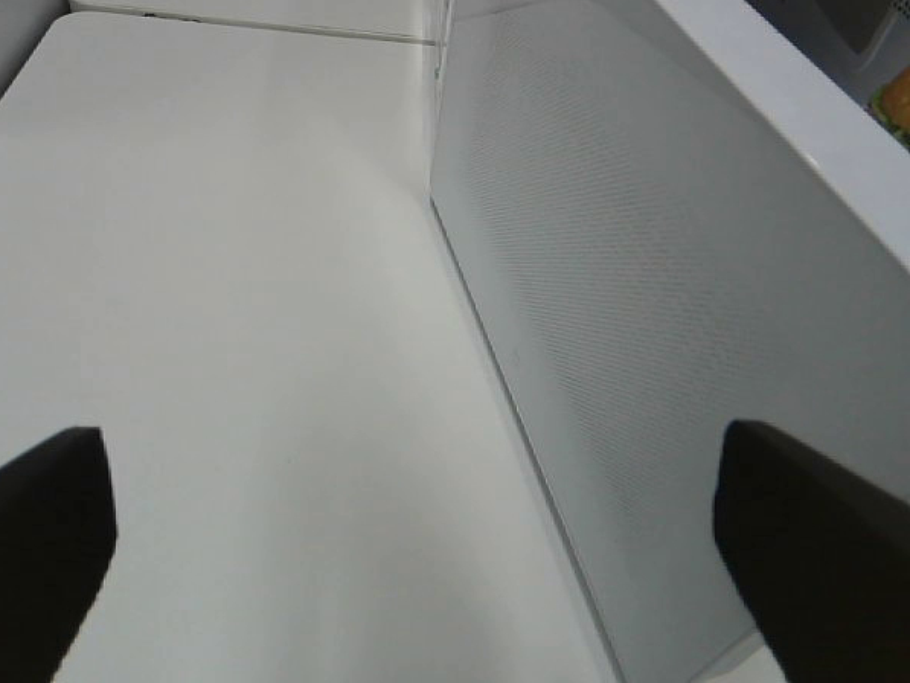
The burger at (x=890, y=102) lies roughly 16.7in from the fingertips.
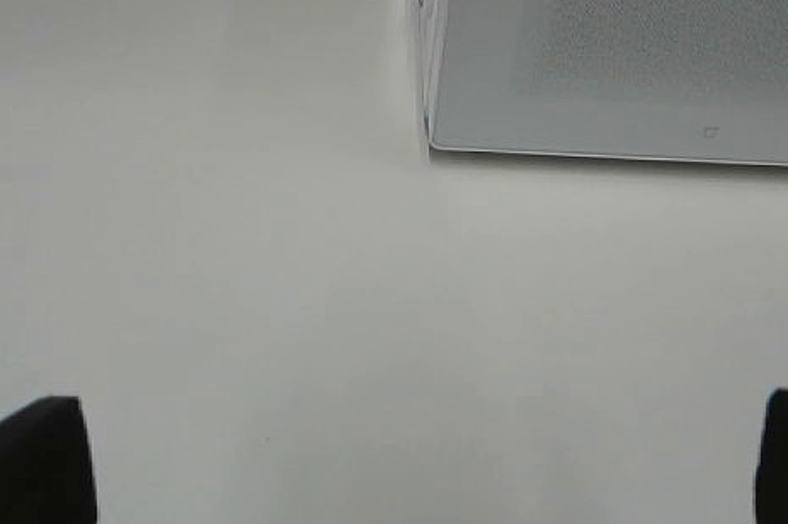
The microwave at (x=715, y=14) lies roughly 14.4in from the fingertips.
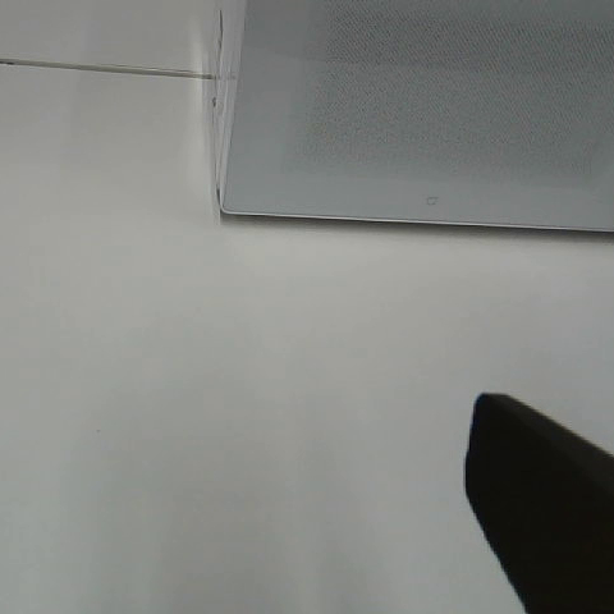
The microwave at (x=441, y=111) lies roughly 14.4in from the fingertips.
